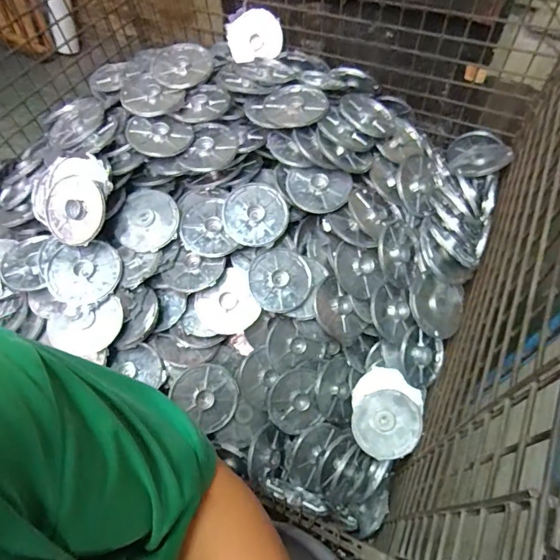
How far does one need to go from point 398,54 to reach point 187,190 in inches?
25.31

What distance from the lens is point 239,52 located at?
1156mm

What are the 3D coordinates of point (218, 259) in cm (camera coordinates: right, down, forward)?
(-13.2, -4.4, 86.7)

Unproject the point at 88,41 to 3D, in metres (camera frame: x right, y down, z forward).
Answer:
(-0.553, -0.690, 1.168)

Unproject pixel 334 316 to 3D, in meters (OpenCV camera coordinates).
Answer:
(0.118, 0.080, 0.870)

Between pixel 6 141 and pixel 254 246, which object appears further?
pixel 6 141

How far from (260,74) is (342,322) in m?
0.588

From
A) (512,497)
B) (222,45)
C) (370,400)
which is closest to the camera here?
(512,497)

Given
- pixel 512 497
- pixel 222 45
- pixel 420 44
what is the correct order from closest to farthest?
pixel 512 497
pixel 420 44
pixel 222 45

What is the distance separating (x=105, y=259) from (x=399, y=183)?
25.46 inches

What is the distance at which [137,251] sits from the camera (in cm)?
84.4

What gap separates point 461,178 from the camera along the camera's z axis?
0.922 m

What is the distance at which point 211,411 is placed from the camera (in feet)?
2.748

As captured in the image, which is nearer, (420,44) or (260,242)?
(260,242)

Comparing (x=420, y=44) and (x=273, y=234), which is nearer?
(x=273, y=234)

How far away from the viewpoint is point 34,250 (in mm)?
849

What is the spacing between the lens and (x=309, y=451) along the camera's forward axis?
2.890 ft

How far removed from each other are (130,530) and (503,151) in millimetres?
1054

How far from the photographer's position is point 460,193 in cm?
96.3

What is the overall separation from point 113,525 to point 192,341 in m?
0.646

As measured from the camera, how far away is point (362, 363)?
92.3 centimetres

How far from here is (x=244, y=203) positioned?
87.8cm

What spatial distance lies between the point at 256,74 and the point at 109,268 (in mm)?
545
